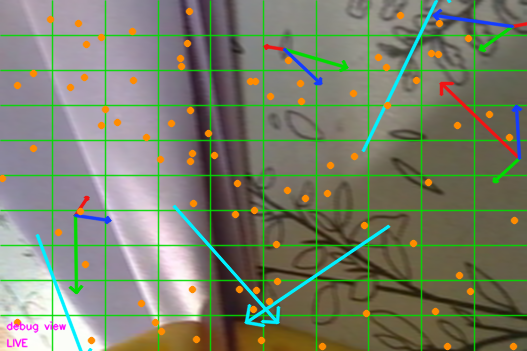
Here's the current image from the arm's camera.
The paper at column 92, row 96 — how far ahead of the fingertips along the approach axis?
1.6 cm
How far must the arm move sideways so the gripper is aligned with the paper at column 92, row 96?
left by 2.0 cm
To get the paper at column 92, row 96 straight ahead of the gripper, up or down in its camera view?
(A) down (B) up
B
